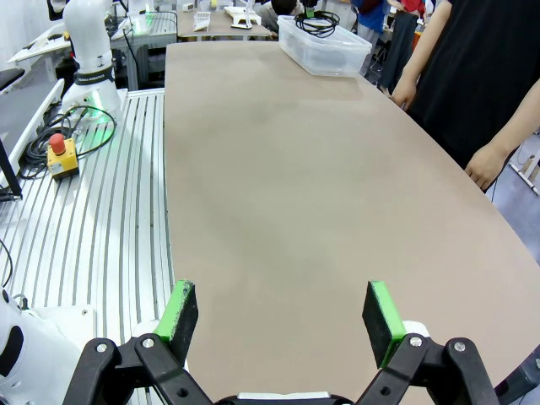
[request] How far apart are the bin seen at (325, 52) and the emergency button seen at (59, 152) in real space, point to point? No need to be exact. Answer in a sentence.
[reply] The emergency button seen at (59, 152) lies at a distance from the bin seen at (325, 52) of about 29 in.
[request] How far into the scene is the emergency button seen at (59, 152), counting from the camera? No need to be exact. Answer in a sentence.
[reply] The distance from the camera to the emergency button seen at (59, 152) is 23 in.
[request] How far off is the bin seen at (325, 52) from whoever took this picture? No need to be exact. Answer in a sentence.
[reply] The distance from the camera to the bin seen at (325, 52) is 30 in.
[request] Depth to the surface at (208, 124), please. No need to be exact. Answer in a sentence.
[reply] The surface at (208, 124) lies at roughly 22 in from the camera.
[request] In three-dimensional space, how far apart are the surface at (218, 234) and the surface at (269, 128)? No need to be exact. Answer in a sentence.
[reply] The straight-line distance between the surface at (218, 234) and the surface at (269, 128) is 11 in.
[request] What's the range from the camera to the surface at (431, 221)? No need to be exact. Answer in a sentence.
[reply] Along the camera's viewing axis, the surface at (431, 221) is 18 in out.
